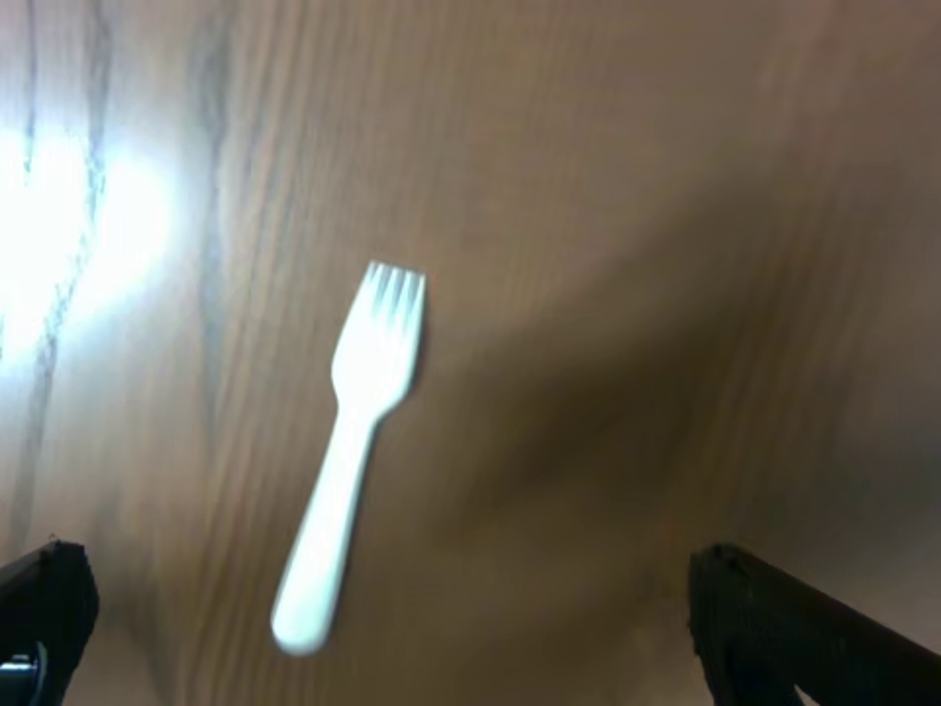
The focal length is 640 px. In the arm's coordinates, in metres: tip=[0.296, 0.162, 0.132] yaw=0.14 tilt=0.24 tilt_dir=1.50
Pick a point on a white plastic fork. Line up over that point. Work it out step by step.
White plastic fork: pixel (373, 359)
Where the gripper would land: (357, 360)
Gap right in the image ~ 0.006 m
Gap up in the image ~ 0.000 m
Image right, in the arm's axes = (cos(yaw), sin(yaw)) = (cos(0.14), sin(0.14)) = (0.990, 0.140)
Image up, in the arm's axes = (-sin(yaw), cos(yaw)) = (-0.140, 0.990)
Move = gap right * image right + gap up * image up = 0.006 * (0.990, 0.140) + 0.000 * (-0.140, 0.990) = (0.006, 0.001) m
New position = tip + move = (0.296, 0.162) + (0.006, 0.001) = (0.302, 0.163) m
Distance to move = sqrt(0.006**2 + 0.001**2) = 0.006 m
Lined up already (within 0.02 m)? 0.006 < 0.02, so yes
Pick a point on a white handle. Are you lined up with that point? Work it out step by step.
White handle: pixel (304, 606)
Where the gripper would land: (357, 360)
Gap right in the image ~ -0.022 m
Gap up in the image ~ -0.103 m
Image right, in the arm's axes = (cos(yaw), sin(yaw)) = (cos(0.14), sin(0.14)) = (0.990, 0.140)
Image up, in the arm's axes = (-sin(yaw), cos(yaw)) = (-0.140, 0.990)
Move = gap right * image right + gap up * image up = -0.022 * (0.990, 0.140) + (-0.103) * (-0.140, 0.990) = (-0.007, -0.105) m
New position = tip + move = (0.296, 0.162) + (-0.007, -0.105) = (0.289, 0.057) m
Distance to move = sqrt((-0.007)**2 + (-0.105)**2) = 0.105 m
Lined up (within 0.02 m)? 0.105 >= 0.02, so no
